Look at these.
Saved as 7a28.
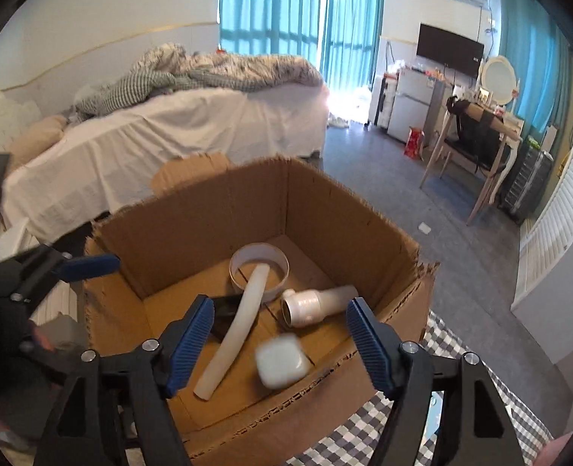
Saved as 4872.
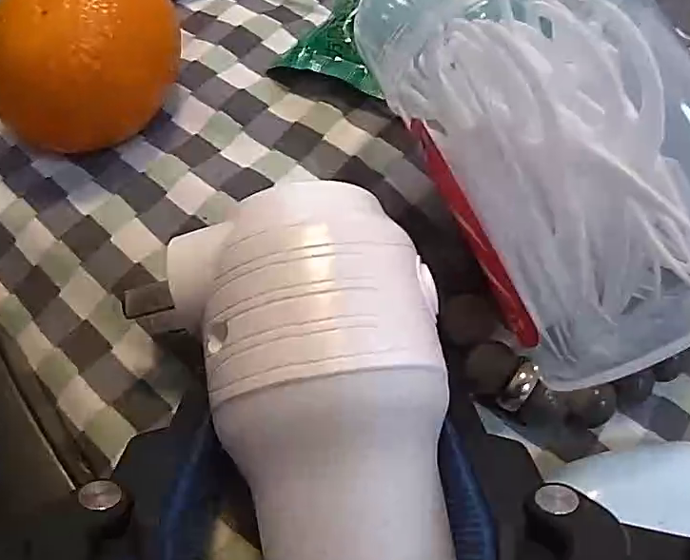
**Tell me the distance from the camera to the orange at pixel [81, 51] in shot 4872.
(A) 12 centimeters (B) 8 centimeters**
(A) 12 centimeters

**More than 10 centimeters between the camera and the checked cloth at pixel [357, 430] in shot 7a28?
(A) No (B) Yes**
(B) Yes

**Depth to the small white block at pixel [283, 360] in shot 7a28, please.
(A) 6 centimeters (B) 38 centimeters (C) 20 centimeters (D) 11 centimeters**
(C) 20 centimeters

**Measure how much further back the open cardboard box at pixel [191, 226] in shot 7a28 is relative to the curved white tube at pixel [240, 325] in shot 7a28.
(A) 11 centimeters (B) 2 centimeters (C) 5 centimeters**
(C) 5 centimeters

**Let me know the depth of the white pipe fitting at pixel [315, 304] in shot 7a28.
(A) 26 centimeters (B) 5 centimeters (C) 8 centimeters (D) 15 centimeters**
(A) 26 centimeters

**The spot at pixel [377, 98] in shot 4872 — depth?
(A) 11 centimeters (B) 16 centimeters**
(B) 16 centimeters

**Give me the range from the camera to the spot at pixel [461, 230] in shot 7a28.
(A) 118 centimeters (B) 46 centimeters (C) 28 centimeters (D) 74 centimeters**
(A) 118 centimeters

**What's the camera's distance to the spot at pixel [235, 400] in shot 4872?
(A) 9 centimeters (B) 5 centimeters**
(A) 9 centimeters

